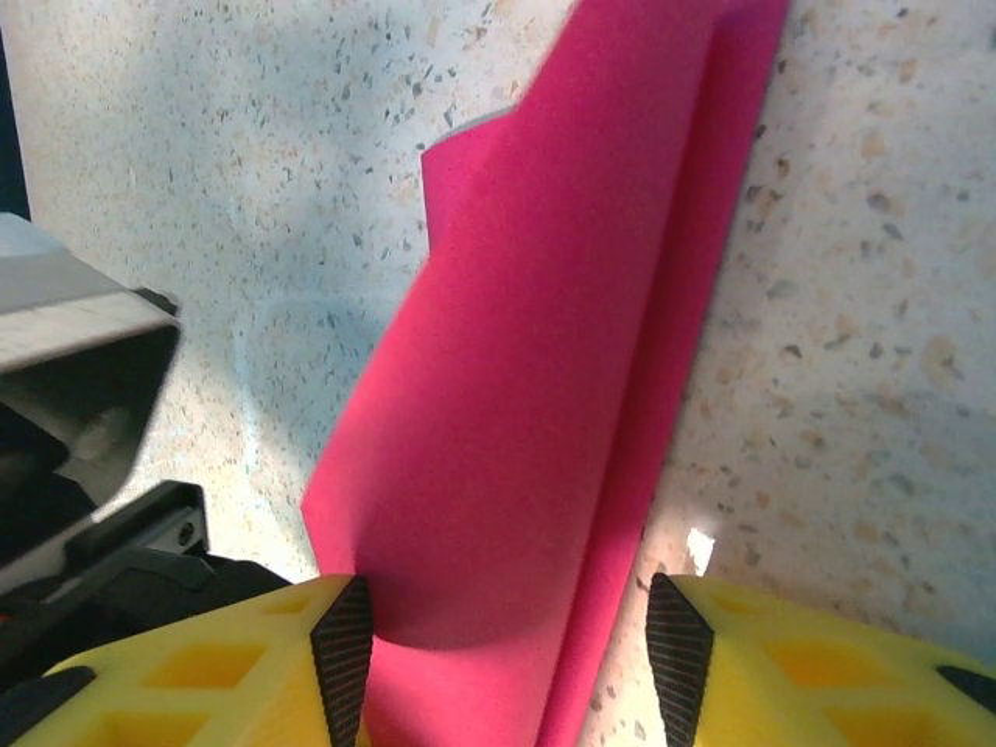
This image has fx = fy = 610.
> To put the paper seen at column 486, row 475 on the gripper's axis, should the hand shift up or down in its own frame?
Go up.
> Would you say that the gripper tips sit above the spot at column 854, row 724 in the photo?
Yes.
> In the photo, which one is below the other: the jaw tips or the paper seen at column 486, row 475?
In the photo, the jaw tips are below the paper seen at column 486, row 475.
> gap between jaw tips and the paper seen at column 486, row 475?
It measures 0.022 m.
